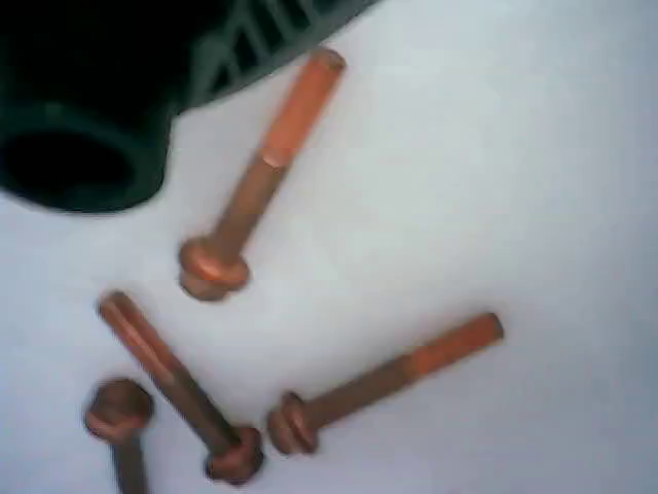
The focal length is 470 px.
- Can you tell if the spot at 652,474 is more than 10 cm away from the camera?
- yes
